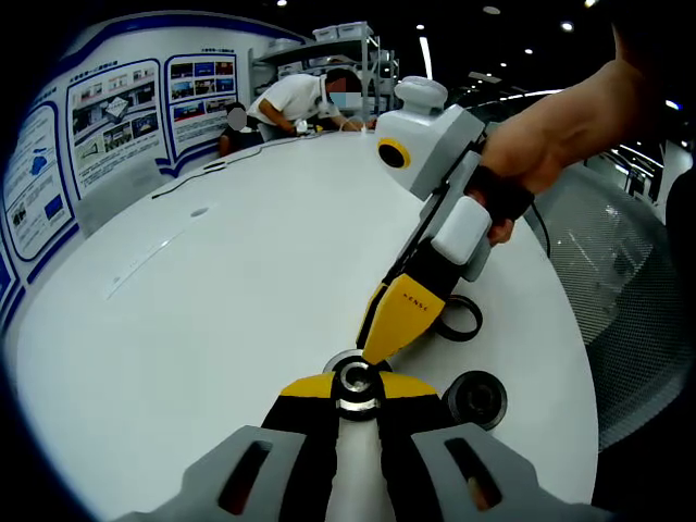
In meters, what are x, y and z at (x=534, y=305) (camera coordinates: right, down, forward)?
(0.185, 0.039, 0.179)

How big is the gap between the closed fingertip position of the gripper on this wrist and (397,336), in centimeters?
3.0

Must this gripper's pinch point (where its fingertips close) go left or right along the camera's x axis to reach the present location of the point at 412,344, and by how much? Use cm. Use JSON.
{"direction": "right", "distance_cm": 4.1}

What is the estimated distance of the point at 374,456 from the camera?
9.8cm

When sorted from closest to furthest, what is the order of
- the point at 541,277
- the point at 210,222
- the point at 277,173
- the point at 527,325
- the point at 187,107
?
1. the point at 527,325
2. the point at 541,277
3. the point at 210,222
4. the point at 277,173
5. the point at 187,107

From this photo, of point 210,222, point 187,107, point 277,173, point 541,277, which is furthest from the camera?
point 187,107

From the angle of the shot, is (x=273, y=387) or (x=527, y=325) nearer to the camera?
(x=273, y=387)

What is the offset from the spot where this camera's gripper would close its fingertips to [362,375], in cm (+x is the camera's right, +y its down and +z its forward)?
(0.2, 0.4, 0.7)

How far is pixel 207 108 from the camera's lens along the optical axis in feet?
5.133

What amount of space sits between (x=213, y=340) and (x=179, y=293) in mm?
93

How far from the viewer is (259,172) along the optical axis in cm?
56.6

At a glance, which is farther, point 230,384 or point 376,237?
point 376,237

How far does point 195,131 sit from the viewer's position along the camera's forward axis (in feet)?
5.165

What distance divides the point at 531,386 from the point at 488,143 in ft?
0.589

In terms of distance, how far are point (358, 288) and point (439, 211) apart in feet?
0.359

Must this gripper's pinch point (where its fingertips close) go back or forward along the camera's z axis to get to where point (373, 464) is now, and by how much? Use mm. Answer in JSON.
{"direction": "back", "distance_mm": 22}

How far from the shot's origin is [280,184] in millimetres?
460

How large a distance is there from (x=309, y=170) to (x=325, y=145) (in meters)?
0.446

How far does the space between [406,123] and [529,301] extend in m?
0.203

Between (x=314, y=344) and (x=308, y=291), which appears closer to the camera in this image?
(x=314, y=344)

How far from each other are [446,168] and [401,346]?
0.384 ft

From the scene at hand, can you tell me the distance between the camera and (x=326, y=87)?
3.799ft

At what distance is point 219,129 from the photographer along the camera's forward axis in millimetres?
1843

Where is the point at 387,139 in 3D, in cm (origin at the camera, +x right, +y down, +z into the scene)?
(2.5, -8.9, 14.3)

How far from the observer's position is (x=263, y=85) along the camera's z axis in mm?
2048

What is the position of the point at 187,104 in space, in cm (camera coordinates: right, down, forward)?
(-155.6, -152.7, 133.6)

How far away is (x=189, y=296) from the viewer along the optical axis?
19.8 cm
